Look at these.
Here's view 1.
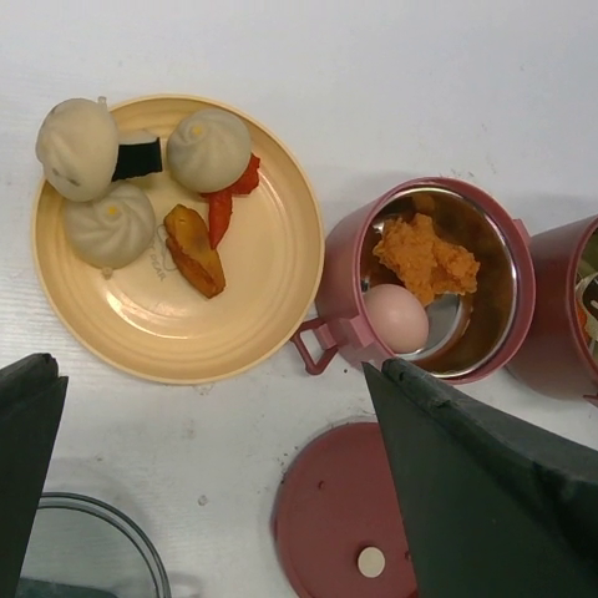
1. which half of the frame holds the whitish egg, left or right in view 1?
right
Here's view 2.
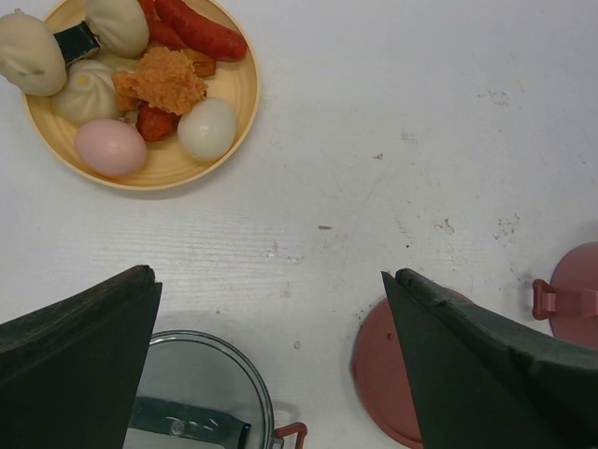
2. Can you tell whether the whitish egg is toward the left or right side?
left
